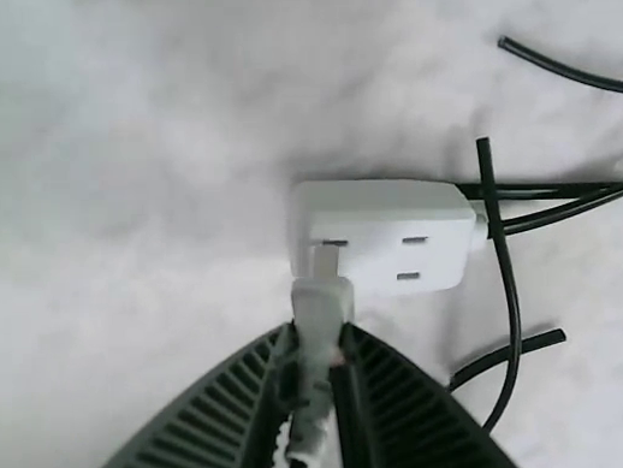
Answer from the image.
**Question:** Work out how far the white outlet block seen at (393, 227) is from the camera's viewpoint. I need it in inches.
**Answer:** ~5.9in

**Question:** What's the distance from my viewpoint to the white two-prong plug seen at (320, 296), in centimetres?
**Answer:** ~12.4cm

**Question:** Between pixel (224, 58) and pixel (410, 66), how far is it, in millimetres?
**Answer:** ~53mm

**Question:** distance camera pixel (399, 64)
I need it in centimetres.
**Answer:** ~15.7cm

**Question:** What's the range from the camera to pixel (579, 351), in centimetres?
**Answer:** ~20.3cm

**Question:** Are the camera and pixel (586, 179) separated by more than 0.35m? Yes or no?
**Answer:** no

